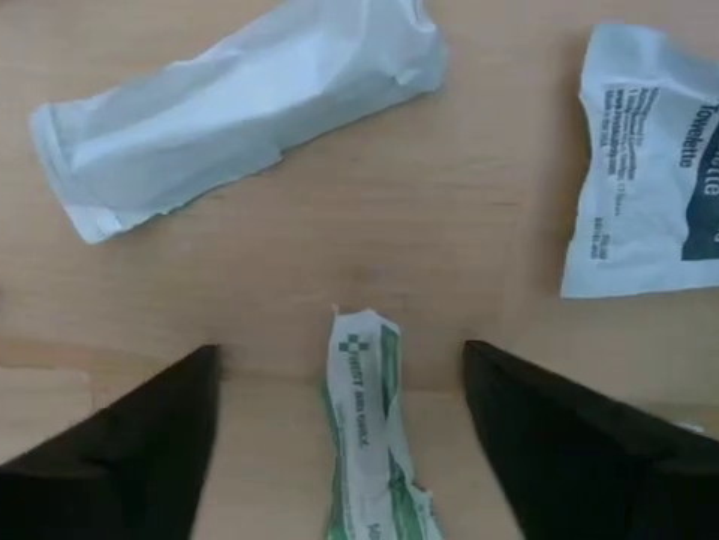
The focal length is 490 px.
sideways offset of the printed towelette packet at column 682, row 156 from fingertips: right: 6.3 centimetres
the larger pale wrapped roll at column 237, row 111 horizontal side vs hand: left
